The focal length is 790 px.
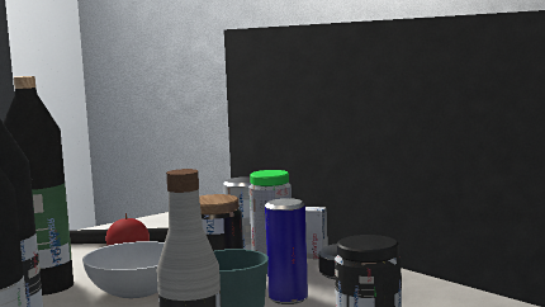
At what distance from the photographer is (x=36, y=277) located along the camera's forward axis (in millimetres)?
823

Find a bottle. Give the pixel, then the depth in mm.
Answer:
(190, 305), 721 mm

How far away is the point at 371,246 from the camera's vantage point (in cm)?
90.1

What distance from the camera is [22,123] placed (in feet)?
3.523

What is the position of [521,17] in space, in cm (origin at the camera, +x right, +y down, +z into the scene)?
(34.5, -18.9, 112.7)

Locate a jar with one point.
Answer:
(368,287)

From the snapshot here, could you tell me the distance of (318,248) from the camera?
123.7cm

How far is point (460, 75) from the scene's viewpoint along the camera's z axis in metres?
1.218

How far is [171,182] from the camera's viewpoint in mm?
721

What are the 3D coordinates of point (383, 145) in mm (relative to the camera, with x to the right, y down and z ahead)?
(188, -14, 1359)

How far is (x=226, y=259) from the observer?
91.0 cm

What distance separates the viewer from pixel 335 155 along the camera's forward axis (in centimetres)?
145.5

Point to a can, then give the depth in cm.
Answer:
(287, 250), 102.3 cm
